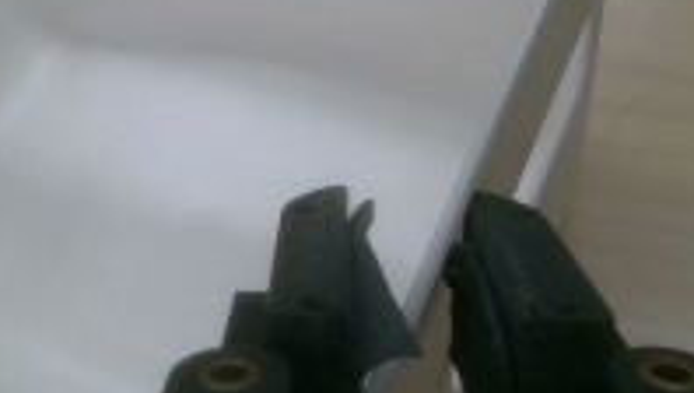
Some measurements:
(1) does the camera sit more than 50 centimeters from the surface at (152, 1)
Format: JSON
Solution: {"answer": false}
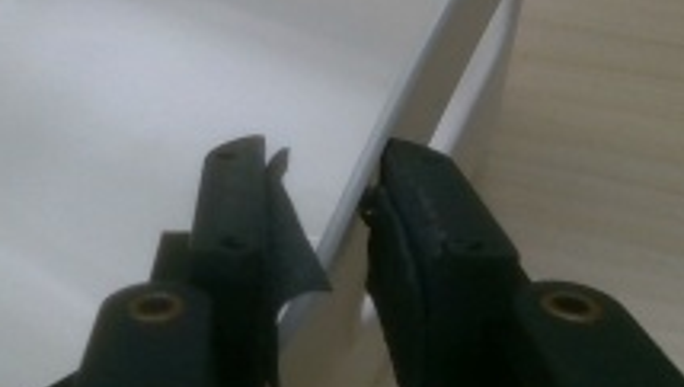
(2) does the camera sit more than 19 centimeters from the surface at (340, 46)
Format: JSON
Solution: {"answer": true}
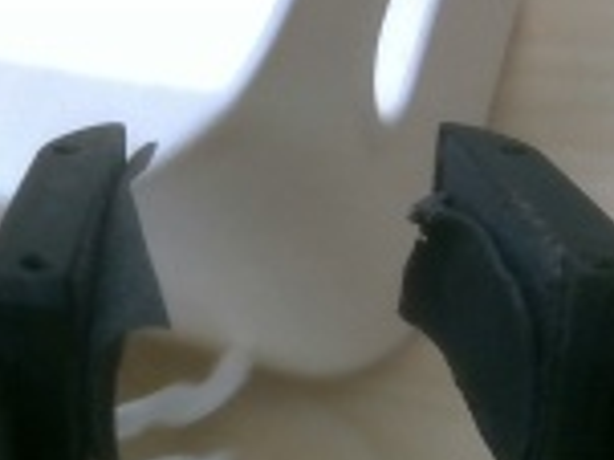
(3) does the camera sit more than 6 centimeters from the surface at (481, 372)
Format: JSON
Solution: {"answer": true}
